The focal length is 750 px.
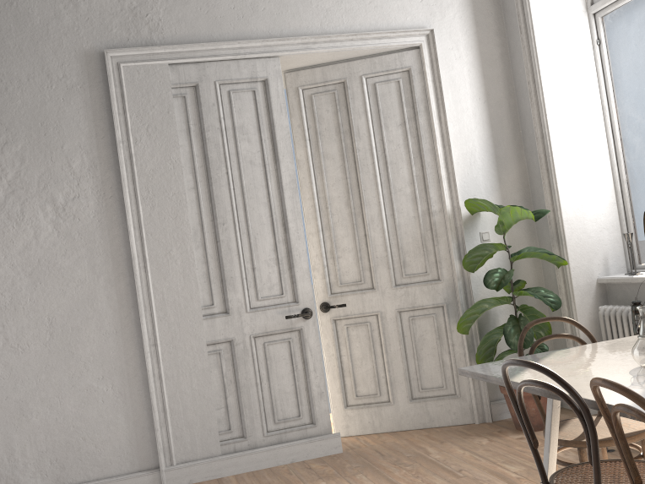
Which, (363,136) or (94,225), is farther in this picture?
(363,136)

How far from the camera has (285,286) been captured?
5246 mm

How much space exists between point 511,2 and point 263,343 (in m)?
3.12

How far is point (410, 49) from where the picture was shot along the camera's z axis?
561cm

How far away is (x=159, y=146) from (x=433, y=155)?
200 centimetres

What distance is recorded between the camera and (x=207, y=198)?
5.14m

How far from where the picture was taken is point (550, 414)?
294cm

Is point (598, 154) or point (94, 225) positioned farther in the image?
point (598, 154)

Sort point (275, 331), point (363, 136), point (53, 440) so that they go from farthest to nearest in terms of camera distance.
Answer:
point (363, 136), point (275, 331), point (53, 440)

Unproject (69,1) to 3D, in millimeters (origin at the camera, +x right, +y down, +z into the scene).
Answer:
(-1684, -1603, 4946)

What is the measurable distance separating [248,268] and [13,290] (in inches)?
60.3

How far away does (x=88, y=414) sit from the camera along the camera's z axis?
15.8 ft

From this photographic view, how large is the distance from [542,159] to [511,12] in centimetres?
116

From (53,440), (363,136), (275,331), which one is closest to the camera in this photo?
(53,440)

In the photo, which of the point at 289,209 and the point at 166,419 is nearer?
the point at 166,419

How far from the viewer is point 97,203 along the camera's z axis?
16.1ft

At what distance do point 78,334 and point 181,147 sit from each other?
1.42 meters

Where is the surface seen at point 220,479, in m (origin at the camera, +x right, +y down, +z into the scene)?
(-0.67, 1.57, 4.94)

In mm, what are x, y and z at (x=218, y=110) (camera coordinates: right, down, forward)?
(-724, -914, 5175)

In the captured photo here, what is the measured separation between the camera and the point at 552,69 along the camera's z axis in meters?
5.42

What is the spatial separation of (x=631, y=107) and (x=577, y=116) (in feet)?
1.19

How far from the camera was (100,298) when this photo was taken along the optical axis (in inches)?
192

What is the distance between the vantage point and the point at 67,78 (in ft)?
16.1
